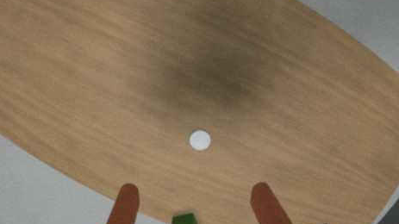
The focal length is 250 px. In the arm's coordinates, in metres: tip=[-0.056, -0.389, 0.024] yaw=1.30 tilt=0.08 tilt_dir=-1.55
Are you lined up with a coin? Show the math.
Coin: pixel (200, 140)
Going straight down, the gripper lands at: (197, 129)
Error right in the picture ≈ 0.004 m
Error up in the picture ≈ -0.009 m
Picture right, in the arm's axes = (cos(yaw), sin(yaw)) = (cos(1.30), sin(1.30)) = (0.267, 0.964)
Picture up, in the arm's axes = (-sin(yaw), cos(yaw)) = (-0.964, 0.267)
Move = error right · picture right + error up · picture up = 0.004 · (0.267, 0.964) + (-0.009) · (-0.964, 0.267) = (0.010, 0.001) m
Target = tip + move = (-0.056, -0.389) + (0.010, 0.001) = (-0.046, -0.388) m
Distance to move = √(0.010² + 0.001²) = 0.010 m
Lined up (within 0.02 m)? 0.010 < 0.02, so yes
